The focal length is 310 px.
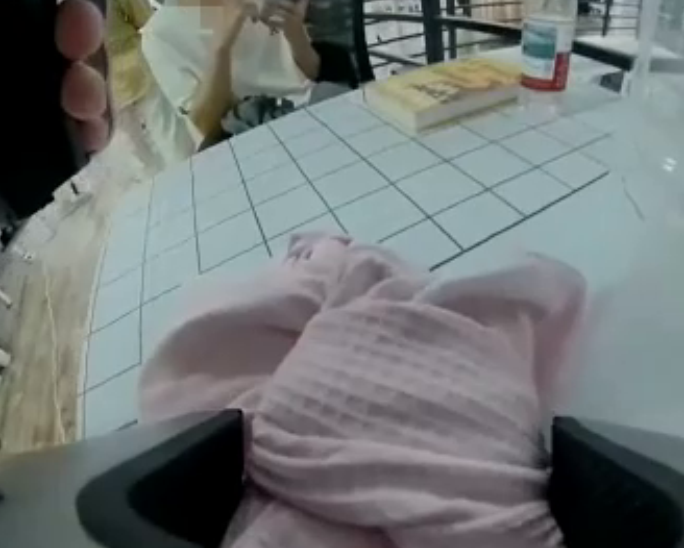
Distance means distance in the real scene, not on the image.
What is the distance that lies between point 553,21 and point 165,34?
76.8 cm

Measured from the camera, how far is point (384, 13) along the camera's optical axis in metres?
1.014

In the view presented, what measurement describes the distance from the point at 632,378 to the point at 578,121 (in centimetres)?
34.4

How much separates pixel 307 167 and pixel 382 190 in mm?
114

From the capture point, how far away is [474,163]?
0.296 m

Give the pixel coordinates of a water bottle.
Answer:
[549,13]

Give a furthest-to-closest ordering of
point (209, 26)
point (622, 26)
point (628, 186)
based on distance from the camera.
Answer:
point (622, 26), point (209, 26), point (628, 186)

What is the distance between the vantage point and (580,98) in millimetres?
350

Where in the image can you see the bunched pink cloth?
[391, 428]

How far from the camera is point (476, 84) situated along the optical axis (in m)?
0.363

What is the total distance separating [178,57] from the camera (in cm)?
60.9

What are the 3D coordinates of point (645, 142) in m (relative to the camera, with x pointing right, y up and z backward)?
(0.365, 0.163, -0.260)

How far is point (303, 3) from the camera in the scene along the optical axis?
55.5 cm

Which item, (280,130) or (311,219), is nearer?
(311,219)

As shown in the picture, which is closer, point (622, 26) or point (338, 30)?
point (338, 30)

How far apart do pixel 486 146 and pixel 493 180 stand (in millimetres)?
67

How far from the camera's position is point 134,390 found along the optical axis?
226 mm

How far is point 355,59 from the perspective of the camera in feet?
2.844

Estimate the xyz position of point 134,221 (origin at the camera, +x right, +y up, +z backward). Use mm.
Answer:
(-291, 70, -405)
